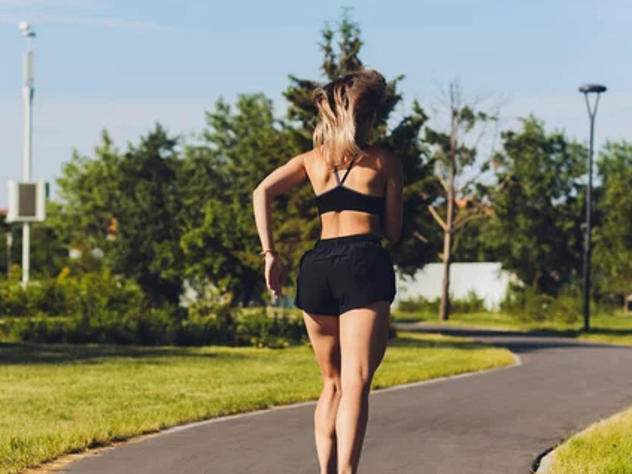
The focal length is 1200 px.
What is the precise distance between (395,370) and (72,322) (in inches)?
424

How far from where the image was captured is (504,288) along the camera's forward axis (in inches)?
2502

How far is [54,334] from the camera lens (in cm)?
2776

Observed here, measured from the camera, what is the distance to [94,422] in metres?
11.4

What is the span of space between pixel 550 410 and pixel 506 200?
4121 centimetres

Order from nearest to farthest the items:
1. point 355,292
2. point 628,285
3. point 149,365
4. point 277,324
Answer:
point 355,292 → point 149,365 → point 277,324 → point 628,285

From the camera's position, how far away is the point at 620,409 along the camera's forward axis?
46.8 feet

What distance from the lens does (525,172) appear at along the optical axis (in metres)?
67.2

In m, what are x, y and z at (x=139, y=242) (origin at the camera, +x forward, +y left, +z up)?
(49.63, 7.31, -0.22)

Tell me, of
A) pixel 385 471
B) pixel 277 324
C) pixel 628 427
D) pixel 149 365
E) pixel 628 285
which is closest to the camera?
pixel 385 471

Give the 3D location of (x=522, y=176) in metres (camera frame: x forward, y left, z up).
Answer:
(67.12, -11.43, 3.34)

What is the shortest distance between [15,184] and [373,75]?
112 ft

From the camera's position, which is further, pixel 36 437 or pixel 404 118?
pixel 404 118

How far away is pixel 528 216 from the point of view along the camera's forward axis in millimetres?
66053

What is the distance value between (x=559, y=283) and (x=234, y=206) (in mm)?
34386

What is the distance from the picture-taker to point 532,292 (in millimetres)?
49000

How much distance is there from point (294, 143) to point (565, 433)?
1906 centimetres

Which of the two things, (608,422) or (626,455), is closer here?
(626,455)

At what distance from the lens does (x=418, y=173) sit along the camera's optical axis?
31441 mm

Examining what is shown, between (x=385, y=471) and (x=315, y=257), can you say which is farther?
(x=385, y=471)

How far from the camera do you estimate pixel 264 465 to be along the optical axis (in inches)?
341

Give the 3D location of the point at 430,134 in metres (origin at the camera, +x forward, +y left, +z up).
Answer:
(50.33, -4.74, 4.25)

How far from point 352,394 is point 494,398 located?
9.08 m
